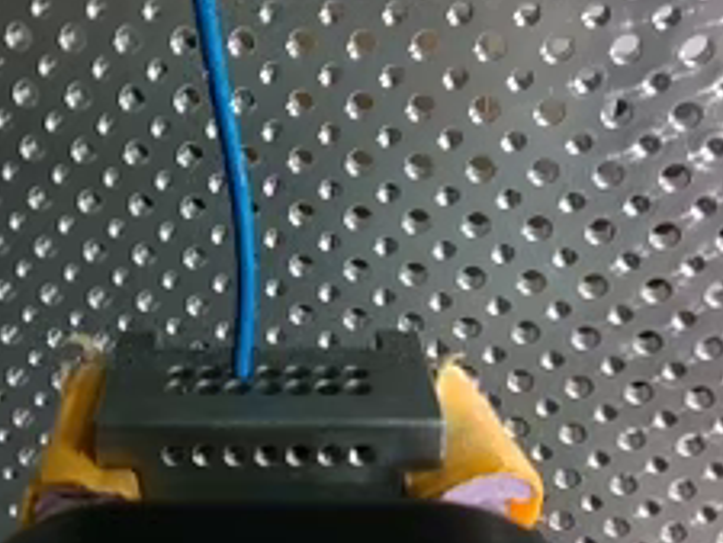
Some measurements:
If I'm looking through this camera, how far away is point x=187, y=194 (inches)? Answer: Approx. 14 in
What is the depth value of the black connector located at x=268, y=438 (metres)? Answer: Approx. 0.11 m
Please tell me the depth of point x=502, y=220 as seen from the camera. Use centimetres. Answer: Approx. 34 cm
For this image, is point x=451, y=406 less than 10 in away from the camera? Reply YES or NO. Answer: YES
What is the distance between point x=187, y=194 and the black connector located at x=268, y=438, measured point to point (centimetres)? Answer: Approx. 24 cm
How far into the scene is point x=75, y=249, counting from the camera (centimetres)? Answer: Approx. 36 cm
